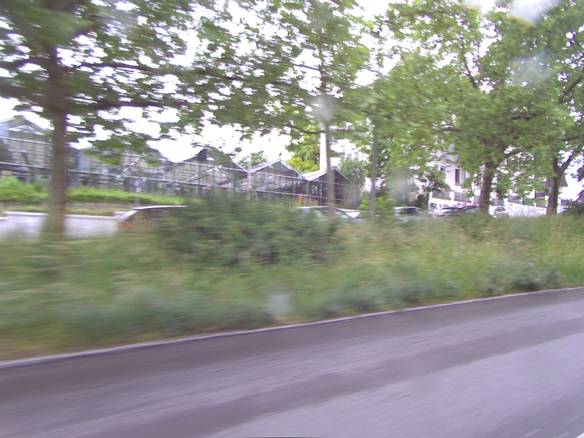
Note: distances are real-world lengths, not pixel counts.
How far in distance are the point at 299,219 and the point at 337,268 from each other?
1486mm

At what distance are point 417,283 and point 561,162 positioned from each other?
2092 centimetres

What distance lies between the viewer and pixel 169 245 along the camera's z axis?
24.0 feet

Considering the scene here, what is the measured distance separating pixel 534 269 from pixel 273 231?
6.98m

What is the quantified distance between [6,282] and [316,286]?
4.60m

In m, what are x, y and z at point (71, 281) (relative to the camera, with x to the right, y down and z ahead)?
(-3.06, 0.83, 4.93)

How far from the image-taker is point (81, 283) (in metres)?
4.97

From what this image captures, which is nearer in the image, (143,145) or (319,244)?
(319,244)

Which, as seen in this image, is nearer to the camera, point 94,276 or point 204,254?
point 94,276

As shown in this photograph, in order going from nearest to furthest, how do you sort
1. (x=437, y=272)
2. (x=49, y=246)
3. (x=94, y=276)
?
(x=94, y=276) < (x=49, y=246) < (x=437, y=272)

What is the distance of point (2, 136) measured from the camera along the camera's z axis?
21.0 metres

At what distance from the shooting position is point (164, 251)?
739cm

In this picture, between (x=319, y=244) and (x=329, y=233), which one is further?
(x=329, y=233)

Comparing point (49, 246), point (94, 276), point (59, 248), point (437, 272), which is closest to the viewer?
point (94, 276)

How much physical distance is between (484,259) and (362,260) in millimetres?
3071

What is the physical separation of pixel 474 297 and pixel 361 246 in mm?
2959

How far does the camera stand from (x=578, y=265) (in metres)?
11.0

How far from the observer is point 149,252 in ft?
22.3

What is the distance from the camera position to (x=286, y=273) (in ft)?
22.9

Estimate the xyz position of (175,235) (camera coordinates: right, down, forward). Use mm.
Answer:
(-2451, 343, 7511)

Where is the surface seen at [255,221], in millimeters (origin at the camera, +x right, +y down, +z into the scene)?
(-746, 55, 7281)

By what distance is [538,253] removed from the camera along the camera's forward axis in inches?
481

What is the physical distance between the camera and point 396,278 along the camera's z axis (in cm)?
733
